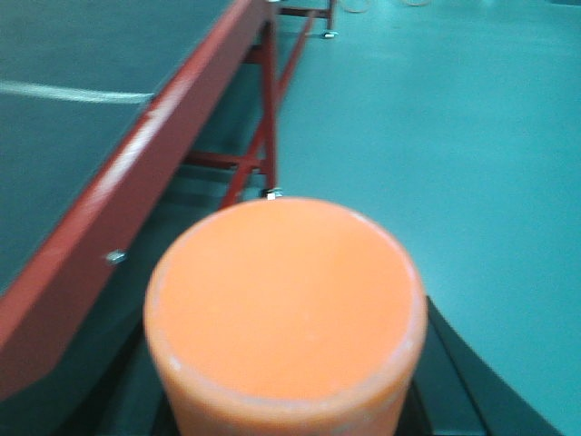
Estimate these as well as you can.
In this photo, does the spot at (196, 264) lie less than 0.11 meters from the point the shot was taken from?
Answer: Yep
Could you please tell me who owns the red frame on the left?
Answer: I'm sorry, but I can't tell who owns it from the photo.
quick q: the orange cylinder seen at (286, 310) under 0.1 meters from the cam?
Answer: Yep
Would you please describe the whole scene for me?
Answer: An orange, round-topped object is in the foreground, close to the camera. Behind it is a smooth teal floor, with a red frame running along the left side beside a dark surface that has a pale line across it. Parts of the frame's supports can be seen standing on the floor.
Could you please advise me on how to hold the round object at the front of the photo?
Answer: Grip its sides gently but securely.
How far is it from the orange cylinder seen at (286, 310) over to the spot at (196, 264)?
Answer: Around 0.021 meters
Is the separation between the spot at (290, 358) and the camera under 0.1 meters?
Answer: Yep
